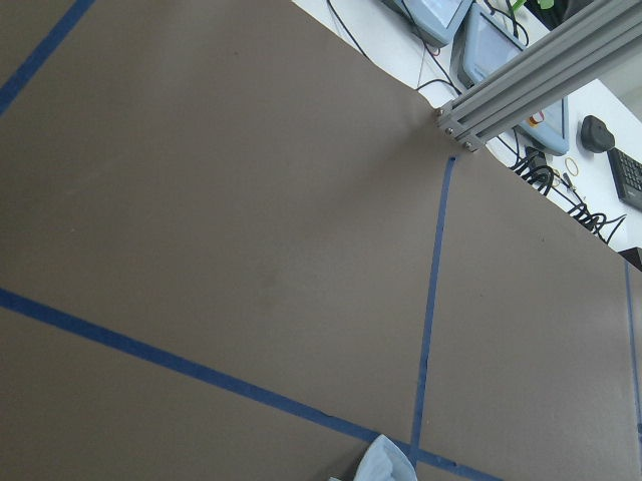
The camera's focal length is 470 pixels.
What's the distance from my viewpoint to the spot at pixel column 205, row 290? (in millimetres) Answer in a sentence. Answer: The spot at pixel column 205, row 290 appears at a camera distance of 345 mm.
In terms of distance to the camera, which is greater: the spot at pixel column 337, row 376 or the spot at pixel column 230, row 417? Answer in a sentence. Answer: Of the spot at pixel column 337, row 376 and the spot at pixel column 230, row 417, the camera is farther from the spot at pixel column 337, row 376.
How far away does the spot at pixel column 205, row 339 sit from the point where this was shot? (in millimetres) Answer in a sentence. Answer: The distance between the camera and the spot at pixel column 205, row 339 comes out to 333 mm.
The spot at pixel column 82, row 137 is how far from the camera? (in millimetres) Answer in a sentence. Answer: From the viewpoint of this photo, the spot at pixel column 82, row 137 is 330 mm away.
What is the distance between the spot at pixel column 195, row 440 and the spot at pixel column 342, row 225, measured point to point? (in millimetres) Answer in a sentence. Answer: The Euclidean distance from the spot at pixel column 195, row 440 to the spot at pixel column 342, row 225 measures 222 mm.
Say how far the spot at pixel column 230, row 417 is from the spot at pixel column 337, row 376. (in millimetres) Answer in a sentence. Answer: A straight line from the spot at pixel column 230, row 417 to the spot at pixel column 337, row 376 would be 96 mm long.
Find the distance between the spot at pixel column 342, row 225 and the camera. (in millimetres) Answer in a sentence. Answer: The spot at pixel column 342, row 225 sits 439 mm from the camera.
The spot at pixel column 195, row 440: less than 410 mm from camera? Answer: Yes
